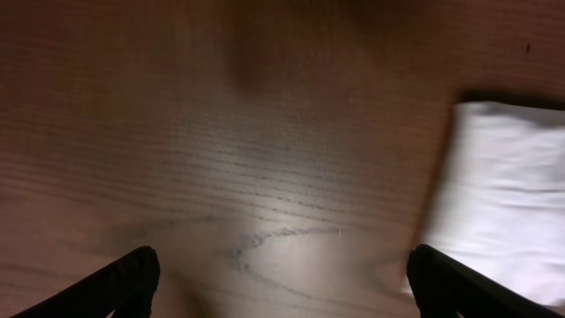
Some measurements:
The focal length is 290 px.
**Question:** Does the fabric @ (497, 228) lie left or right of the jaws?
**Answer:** right

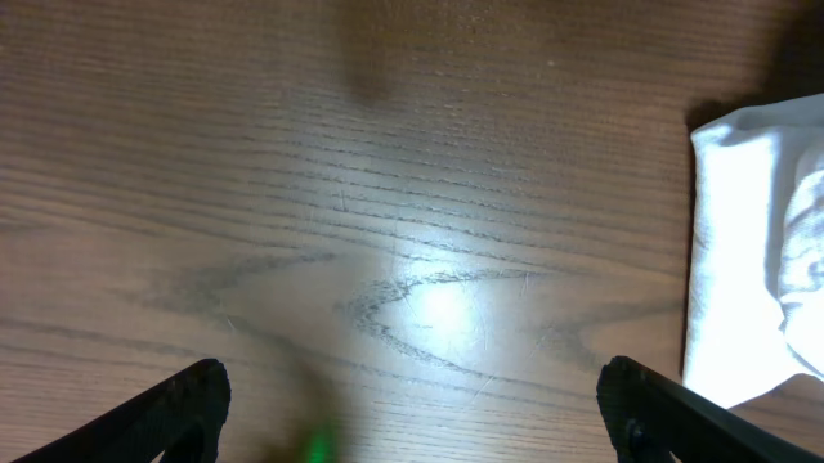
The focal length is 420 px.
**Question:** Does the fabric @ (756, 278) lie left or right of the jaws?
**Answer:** right

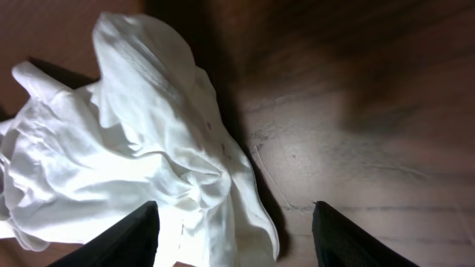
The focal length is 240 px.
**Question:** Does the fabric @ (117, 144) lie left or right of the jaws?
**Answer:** left

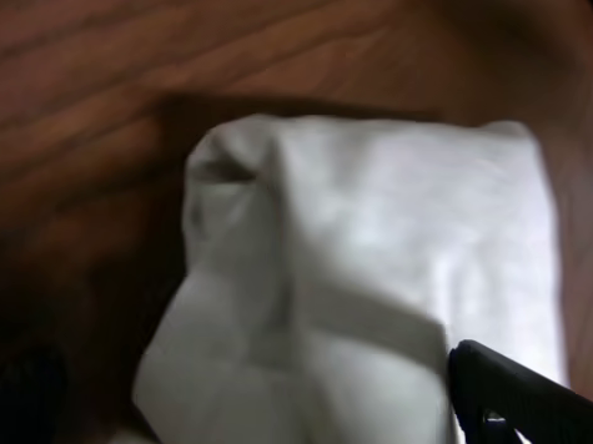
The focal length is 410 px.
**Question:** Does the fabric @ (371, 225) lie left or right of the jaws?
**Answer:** right

